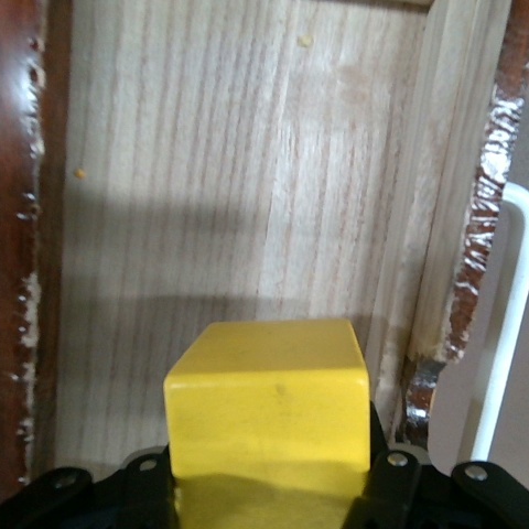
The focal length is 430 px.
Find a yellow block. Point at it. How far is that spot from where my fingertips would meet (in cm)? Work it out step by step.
Where the fingertips would meet: pixel (283, 421), depth ≈ 16.4 cm
Yellow block: pixel (268, 397), depth ≈ 10.6 cm
Forward = object depth - fingertip depth = 10.6 - 16.4 = -5.8 cm
Right of the fingertips ≈ 0.0 cm
Down from the fingertips ≈ -2.7 cm
Straight-line distance = sqrt(forward^2 + right^2 + down^2) = sqrt((-5.8)^2 + 0.0^2 + (-2.7)^2) = 6.4 cm
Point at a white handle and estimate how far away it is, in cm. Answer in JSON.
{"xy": [520, 203], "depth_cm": 15.9}
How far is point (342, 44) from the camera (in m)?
0.18
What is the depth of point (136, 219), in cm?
19.4
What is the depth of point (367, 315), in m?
0.20
